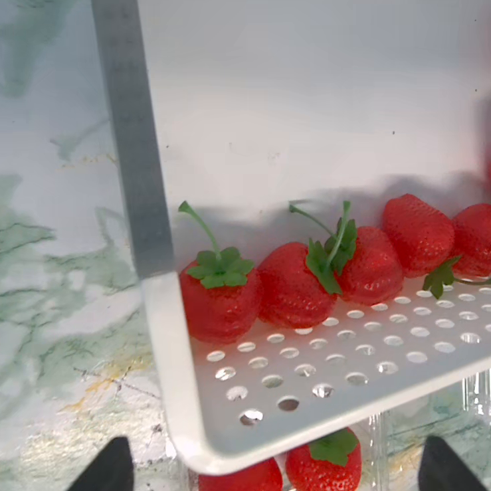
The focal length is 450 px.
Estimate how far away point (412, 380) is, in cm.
17.7
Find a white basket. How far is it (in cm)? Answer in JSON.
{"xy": [319, 4], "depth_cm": 23.1}
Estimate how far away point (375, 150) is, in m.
0.252
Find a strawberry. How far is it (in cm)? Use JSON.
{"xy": [323, 466], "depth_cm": 22.6}
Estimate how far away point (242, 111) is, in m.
0.221
